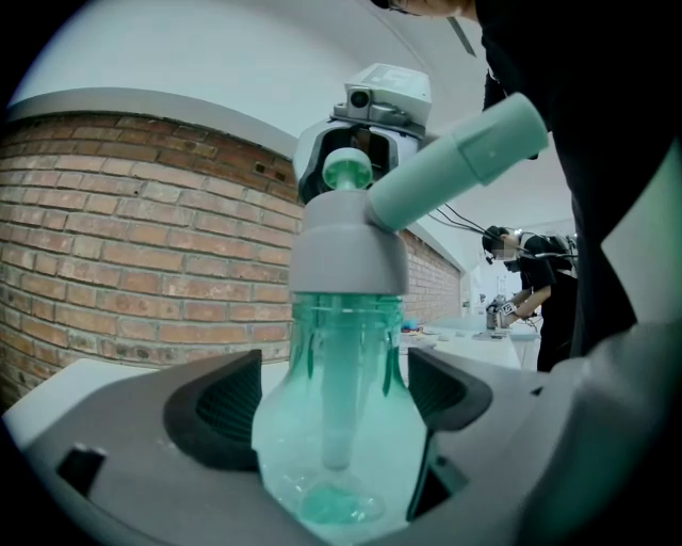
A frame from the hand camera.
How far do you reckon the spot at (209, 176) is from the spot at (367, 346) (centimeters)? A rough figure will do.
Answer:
58 centimeters
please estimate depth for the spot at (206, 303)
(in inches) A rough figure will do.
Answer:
13 inches
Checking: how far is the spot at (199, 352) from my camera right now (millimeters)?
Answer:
312 millimeters
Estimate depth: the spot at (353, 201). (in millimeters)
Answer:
64 millimeters
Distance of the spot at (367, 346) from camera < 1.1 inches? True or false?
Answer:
false
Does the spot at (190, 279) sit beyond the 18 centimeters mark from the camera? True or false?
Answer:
true
